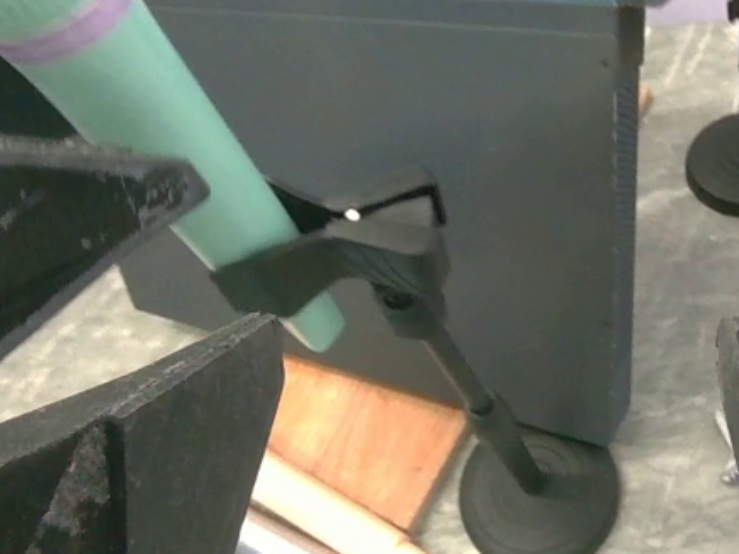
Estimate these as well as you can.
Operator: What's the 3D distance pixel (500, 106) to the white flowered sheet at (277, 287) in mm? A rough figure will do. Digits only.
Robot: No white flowered sheet in this image.
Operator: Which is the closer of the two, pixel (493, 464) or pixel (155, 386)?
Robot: pixel (155, 386)
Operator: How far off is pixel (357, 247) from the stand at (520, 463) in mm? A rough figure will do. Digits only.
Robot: 246
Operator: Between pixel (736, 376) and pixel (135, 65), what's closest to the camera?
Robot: pixel (736, 376)
